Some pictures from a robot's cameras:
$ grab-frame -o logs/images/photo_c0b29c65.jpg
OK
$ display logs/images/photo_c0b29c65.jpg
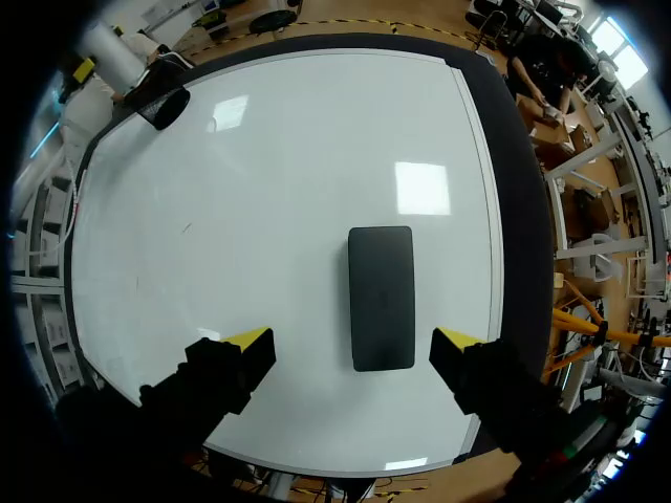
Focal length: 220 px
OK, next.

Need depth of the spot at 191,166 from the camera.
208 mm.

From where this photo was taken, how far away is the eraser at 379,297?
153 mm.

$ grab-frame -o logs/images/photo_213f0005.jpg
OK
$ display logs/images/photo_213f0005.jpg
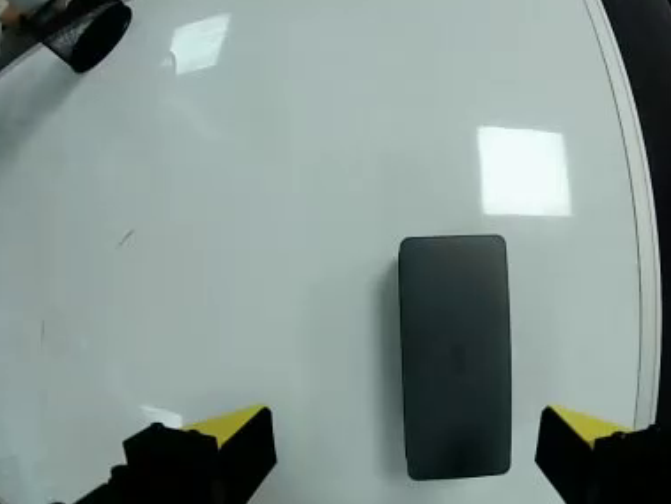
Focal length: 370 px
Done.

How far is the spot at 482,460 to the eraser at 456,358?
49 mm.

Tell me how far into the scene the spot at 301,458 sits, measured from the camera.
187 mm.

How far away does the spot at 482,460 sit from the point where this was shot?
133 mm.

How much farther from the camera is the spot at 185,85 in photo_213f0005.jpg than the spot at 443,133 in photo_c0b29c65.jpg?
38 mm.

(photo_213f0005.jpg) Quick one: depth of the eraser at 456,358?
144 mm.

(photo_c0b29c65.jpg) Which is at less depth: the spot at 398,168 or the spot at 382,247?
The spot at 382,247.

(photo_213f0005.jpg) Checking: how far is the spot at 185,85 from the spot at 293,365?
210 mm.

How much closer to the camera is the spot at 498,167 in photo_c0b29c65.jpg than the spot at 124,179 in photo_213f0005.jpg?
38 mm.

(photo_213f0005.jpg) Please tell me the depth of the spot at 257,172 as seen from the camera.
218 mm.

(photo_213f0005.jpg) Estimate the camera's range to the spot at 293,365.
196 mm.

